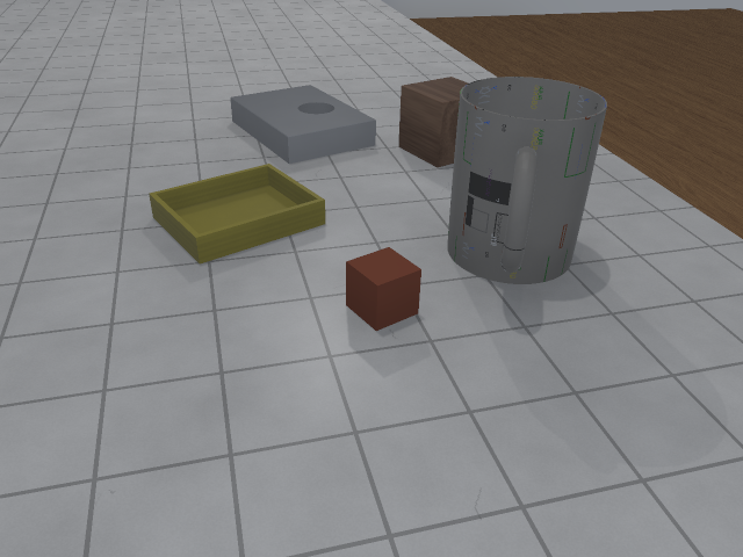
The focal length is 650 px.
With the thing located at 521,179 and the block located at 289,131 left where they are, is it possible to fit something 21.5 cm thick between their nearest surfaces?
Nope.
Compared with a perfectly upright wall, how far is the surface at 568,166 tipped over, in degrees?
0
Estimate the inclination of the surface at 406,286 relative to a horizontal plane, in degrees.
90
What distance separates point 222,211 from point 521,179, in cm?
20.0
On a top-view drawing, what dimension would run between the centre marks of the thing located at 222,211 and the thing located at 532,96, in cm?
16.5
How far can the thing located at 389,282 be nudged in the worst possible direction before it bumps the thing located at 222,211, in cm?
7.9
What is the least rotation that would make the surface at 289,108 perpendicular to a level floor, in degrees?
90
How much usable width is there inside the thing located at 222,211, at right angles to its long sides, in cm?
6.2
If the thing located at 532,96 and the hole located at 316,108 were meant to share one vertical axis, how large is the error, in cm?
22.7
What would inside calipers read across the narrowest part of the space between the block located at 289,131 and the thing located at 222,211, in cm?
4.0
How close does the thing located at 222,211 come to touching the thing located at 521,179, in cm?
7.6
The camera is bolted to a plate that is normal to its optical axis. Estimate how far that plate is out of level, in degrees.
58
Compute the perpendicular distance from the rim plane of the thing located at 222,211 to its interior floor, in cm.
1.4
